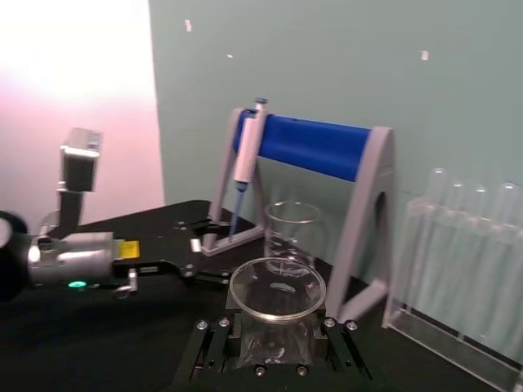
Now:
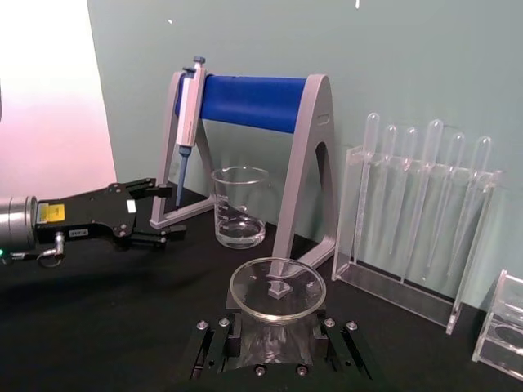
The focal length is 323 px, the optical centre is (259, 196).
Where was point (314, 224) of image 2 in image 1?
[364, 265]
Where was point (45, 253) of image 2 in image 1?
[121, 288]
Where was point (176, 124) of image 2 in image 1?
[233, 159]
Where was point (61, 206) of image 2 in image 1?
[135, 243]
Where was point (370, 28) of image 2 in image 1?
[437, 81]
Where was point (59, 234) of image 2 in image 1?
[133, 271]
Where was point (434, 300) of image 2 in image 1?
[496, 363]
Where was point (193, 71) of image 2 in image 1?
[255, 112]
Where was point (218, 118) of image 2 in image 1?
[277, 157]
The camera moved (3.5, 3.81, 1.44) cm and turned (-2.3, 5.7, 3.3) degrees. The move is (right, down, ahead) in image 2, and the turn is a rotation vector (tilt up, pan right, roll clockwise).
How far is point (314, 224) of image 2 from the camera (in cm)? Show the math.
In image 1: (364, 265)
Lens distortion: small
With the camera's turn undone = (364, 265) rotated by (2.3, -5.7, -3.3) degrees = (332, 245)
Parallax in y = 245 − 224 = 21 px
Pixels from centre = 245 − 196 = 49 px
Depth = (focal length × move down − pixels from centre × move ahead) ÷ parallax = (323 × 3.81 − 49 × 1.44) ÷ 21 = (1230.63 − 70.56) ÷ 21 = 1160.07 ÷ 21 = 55.2 cm
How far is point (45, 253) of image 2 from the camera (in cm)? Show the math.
In image 1: (121, 288)
Lens distortion: small
With the camera's turn undone = (121, 288) rotated by (2.3, -5.7, -3.3) degrees = (89, 287)
Parallax in x = 89 − 45 = 44 px
Pixels from centre = 89 − 259 = -170 px
Depth = (focal length × move right − pixels from centre × move ahead) ÷ parallax = (323 × 3.5 − (-170) × 1.44) ÷ 44 = (1130.5 − (-244.8)) ÷ 44 = 1375.3 ÷ 44 = 31.3 cm
